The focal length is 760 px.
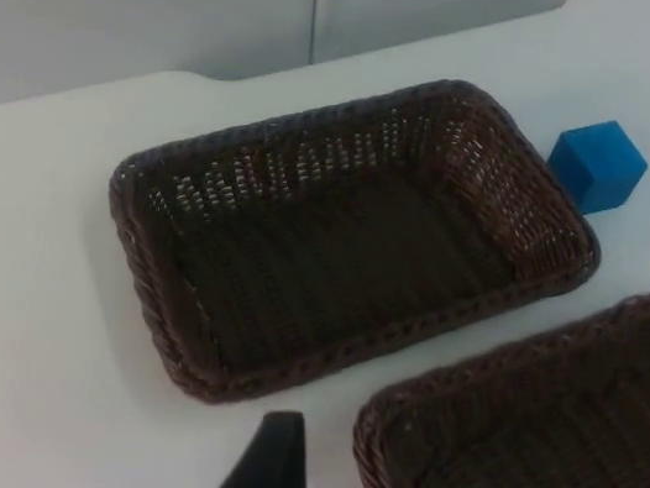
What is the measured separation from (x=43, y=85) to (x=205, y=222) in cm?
19.8

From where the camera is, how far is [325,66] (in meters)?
0.686

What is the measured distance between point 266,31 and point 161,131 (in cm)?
13.8

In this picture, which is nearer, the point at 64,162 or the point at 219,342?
the point at 219,342

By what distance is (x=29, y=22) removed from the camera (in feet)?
1.892

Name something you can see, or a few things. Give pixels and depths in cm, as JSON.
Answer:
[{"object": "blue cube", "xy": [596, 164], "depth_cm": 57.3}]

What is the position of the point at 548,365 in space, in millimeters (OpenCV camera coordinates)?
(137, 74, 466)

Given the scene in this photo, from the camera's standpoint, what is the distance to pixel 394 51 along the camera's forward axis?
2.319 ft

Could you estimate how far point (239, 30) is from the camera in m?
0.662

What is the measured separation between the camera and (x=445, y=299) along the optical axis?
52.9cm

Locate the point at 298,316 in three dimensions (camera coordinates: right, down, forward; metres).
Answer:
(-0.018, 0.049, 0.510)

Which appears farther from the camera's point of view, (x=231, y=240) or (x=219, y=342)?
(x=231, y=240)

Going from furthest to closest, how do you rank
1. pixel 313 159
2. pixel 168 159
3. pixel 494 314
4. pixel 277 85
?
pixel 277 85, pixel 313 159, pixel 168 159, pixel 494 314

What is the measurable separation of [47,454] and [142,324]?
10.1 cm

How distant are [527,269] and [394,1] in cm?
30.9

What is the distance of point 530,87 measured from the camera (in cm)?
69.5

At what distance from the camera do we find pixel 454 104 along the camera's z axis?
22.86 inches

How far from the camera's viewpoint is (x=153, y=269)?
0.457 metres
